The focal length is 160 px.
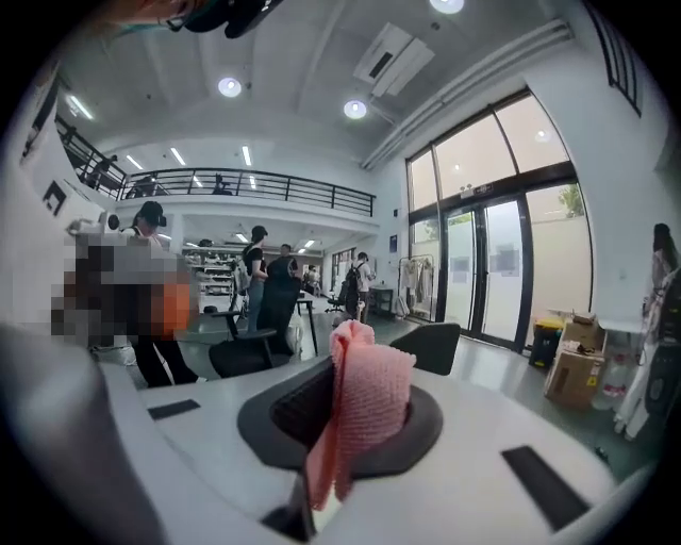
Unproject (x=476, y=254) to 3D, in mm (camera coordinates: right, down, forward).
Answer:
(2329, -403, 2369)

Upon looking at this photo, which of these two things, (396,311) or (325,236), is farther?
(325,236)

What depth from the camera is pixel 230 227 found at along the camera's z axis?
4519mm

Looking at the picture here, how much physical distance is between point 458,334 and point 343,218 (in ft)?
13.16

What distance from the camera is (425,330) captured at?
75.2cm

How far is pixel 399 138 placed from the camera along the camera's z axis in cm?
326.8

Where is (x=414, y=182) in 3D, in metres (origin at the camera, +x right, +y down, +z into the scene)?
(1.864, -2.531, 3.722)

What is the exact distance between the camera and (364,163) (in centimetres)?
452.0

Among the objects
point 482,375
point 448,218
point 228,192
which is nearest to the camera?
point 482,375

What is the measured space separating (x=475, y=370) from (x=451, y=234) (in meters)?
2.48

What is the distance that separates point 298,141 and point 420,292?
5.39 metres

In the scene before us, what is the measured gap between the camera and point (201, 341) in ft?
6.49

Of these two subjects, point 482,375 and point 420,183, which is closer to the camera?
point 482,375

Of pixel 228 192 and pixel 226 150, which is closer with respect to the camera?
pixel 228 192

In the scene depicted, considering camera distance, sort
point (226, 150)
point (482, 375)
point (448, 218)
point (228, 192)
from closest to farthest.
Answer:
point (482, 375) < point (448, 218) < point (228, 192) < point (226, 150)

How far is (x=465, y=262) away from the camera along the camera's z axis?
2567 mm

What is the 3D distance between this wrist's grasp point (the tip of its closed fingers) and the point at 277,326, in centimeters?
118.8

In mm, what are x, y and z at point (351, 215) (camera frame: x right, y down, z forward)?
(205, -1713, 4267)

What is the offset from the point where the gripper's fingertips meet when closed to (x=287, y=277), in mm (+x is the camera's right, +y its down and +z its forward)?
(-421, -56, 1077)

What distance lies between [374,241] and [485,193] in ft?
10.44

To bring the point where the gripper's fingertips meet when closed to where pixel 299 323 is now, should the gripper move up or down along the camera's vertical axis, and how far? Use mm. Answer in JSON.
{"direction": "down", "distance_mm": 564}

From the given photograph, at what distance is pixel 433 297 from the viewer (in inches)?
123.28

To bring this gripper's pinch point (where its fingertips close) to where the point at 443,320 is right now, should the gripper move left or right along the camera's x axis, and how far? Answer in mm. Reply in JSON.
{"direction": "right", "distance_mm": 2034}

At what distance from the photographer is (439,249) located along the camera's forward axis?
3.01 meters

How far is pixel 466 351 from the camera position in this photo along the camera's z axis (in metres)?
1.99

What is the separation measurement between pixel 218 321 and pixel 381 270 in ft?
13.75

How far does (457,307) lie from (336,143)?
5.66 m
